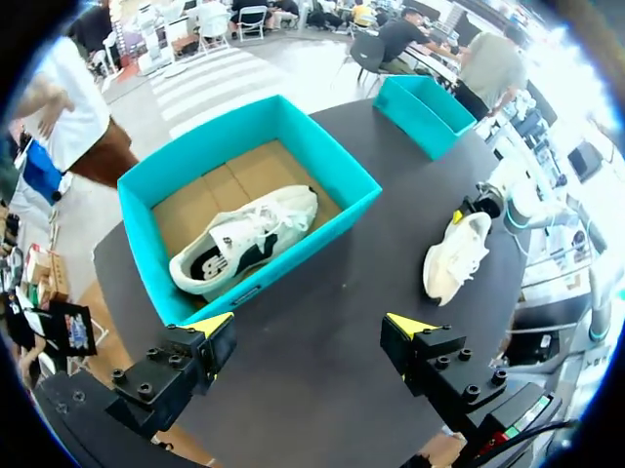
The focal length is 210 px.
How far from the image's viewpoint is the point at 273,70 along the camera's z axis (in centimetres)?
186.9

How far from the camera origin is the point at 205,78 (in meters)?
1.691

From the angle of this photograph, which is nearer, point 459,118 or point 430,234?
point 430,234

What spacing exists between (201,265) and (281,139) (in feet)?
1.129

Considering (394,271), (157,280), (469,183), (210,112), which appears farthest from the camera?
(210,112)

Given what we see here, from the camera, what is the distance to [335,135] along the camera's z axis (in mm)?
523

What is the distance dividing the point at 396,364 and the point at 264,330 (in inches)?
12.19

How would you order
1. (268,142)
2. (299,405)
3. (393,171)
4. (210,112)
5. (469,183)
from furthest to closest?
1. (210,112)
2. (469,183)
3. (393,171)
4. (268,142)
5. (299,405)

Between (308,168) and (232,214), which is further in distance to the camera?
(308,168)

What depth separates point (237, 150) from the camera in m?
0.428

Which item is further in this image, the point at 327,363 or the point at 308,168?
the point at 308,168

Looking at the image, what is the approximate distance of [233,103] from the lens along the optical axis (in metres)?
1.573

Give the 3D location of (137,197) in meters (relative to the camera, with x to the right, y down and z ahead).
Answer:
(-0.359, -0.086, 0.309)

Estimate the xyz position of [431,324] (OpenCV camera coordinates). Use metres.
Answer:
(0.283, 0.201, 0.396)

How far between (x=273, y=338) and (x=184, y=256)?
212 mm

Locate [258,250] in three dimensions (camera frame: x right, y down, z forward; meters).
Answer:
(-0.081, 0.017, 0.314)

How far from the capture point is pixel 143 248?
24.9 cm

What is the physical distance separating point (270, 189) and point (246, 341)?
31.1 centimetres

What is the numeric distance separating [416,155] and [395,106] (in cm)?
18.5

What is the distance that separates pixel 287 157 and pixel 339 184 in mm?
157

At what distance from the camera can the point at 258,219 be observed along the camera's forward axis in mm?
313

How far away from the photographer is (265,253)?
1.081ft

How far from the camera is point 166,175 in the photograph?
0.336 m
